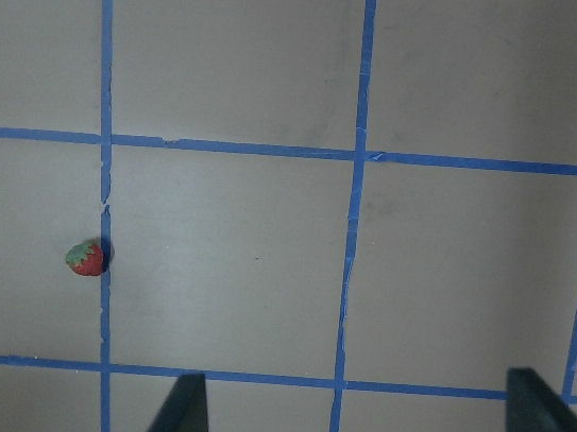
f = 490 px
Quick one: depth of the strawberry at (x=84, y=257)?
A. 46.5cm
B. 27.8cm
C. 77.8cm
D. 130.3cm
A
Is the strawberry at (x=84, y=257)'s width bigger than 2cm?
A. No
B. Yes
B
